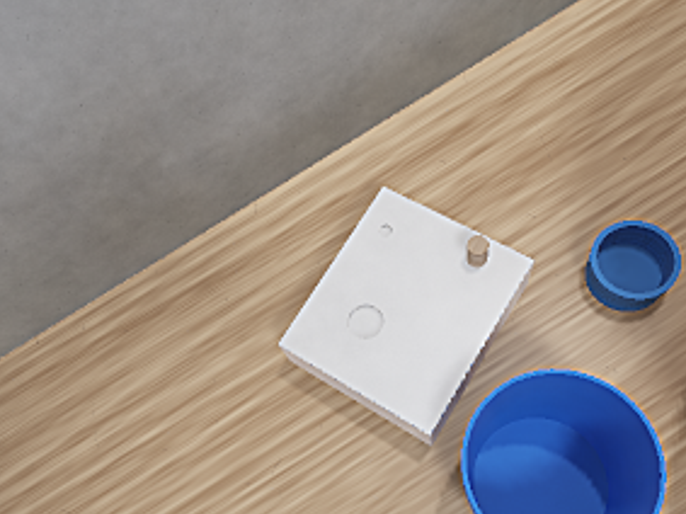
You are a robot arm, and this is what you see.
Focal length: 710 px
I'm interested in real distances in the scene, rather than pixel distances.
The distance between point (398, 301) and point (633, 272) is 5.3 inches.
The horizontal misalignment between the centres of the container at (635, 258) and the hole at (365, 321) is 5.7 inches.
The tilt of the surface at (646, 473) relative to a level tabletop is 88°.
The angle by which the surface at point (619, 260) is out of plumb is 89°.
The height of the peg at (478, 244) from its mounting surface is 0.7 inches.
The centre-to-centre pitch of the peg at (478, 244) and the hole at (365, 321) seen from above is 2.7 inches.
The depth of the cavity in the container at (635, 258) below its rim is 0.8 inches.
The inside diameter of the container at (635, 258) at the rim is 1.5 inches.
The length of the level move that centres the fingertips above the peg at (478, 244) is 6.7 inches.
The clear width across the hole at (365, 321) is 0.8 inches.
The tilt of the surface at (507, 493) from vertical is 90°.
